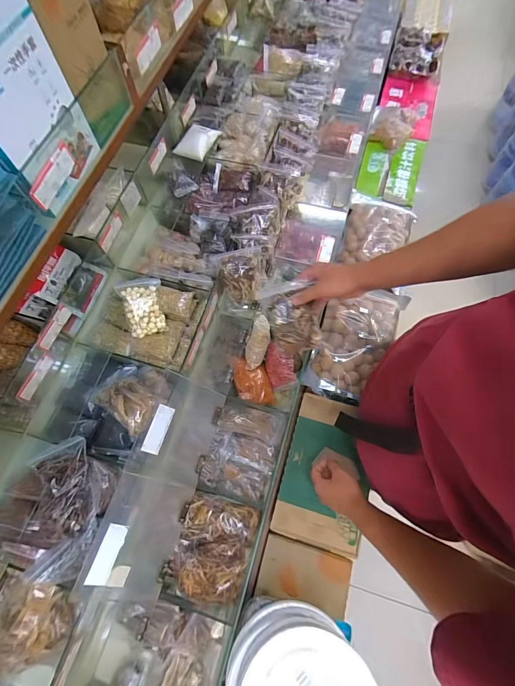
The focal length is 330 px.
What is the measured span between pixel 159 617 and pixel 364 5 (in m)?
2.08

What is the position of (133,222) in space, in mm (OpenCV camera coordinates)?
(-326, -315, 857)

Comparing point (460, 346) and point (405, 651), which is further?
point (405, 651)

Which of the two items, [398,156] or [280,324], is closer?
[280,324]

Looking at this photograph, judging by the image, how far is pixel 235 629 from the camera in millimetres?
629

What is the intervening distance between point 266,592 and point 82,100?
0.94 m

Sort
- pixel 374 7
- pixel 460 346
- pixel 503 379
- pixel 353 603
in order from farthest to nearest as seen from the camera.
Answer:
1. pixel 374 7
2. pixel 353 603
3. pixel 460 346
4. pixel 503 379

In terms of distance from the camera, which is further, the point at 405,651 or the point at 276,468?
the point at 405,651

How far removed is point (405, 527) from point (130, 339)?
0.64 meters

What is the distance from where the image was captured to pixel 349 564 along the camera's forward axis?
0.73m

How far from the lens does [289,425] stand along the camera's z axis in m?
0.81

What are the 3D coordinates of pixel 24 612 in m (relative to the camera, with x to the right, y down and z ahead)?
(-0.387, 0.449, 0.544)

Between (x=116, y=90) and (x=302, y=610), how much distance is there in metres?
0.93

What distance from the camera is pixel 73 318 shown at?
0.71 m

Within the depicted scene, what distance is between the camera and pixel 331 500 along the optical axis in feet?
1.91

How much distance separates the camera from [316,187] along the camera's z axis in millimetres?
1116

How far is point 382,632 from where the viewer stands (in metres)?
1.17

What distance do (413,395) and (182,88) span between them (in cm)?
114.8

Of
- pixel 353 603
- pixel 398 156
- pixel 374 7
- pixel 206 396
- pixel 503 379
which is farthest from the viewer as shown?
pixel 374 7

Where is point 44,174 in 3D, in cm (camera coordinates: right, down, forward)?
(-27.9, -22.0, 42.8)

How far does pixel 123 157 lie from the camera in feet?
3.14

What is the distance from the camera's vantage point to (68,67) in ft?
1.41

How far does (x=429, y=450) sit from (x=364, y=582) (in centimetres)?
119.6
